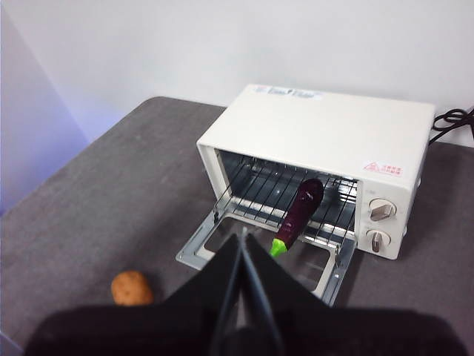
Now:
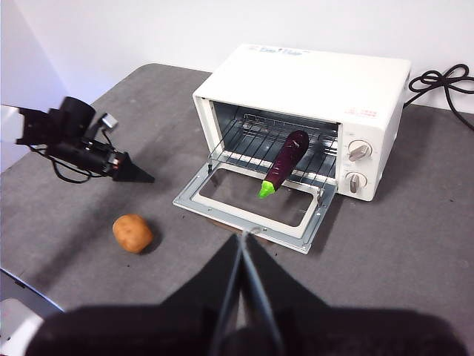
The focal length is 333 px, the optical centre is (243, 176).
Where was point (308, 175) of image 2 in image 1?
[325, 227]
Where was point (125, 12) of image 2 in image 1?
[131, 46]
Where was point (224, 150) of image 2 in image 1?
[232, 196]
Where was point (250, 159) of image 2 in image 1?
[261, 207]
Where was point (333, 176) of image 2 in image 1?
[352, 229]
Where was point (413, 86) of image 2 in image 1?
[436, 124]
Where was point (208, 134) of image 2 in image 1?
[214, 182]
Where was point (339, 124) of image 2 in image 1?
[358, 181]
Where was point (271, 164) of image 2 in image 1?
[284, 214]
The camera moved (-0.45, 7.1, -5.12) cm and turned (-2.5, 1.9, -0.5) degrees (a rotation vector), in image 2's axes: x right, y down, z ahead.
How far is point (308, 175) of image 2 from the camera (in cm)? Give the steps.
Match in image 1: (325, 227)
Lens distortion: small
Without the rotation = (325, 227) rotated by (2.5, -1.9, 0.5) degrees = (313, 213)
Parallax in y = 213 - 175 = 38 px
Pixels from centre = 213 - 176 = 37 px
Depth = (focal length * move down - pixels from centre * move ahead) / parallax = (333 * 7.1 - 37 * (-5.12)) / 38 = (2364.3 - (-189.44)) / 38 = 2553.74 / 38 = 67.2 cm
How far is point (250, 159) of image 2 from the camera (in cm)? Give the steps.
Match in image 1: (261, 207)
Lens distortion: small
Without the rotation = (261, 207) rotated by (2.5, -1.9, 0.5) degrees = (250, 192)
Parallax in y = 192 - 159 = 33 px
Pixels from centre = 192 - 176 = 16 px
Depth = (focal length * move down - pixels from centre * move ahead) / parallax = (333 * 7.1 - 16 * (-5.12)) / 33 = (2364.3 - (-81.92)) / 33 = 2446.22 / 33 = 74.1 cm
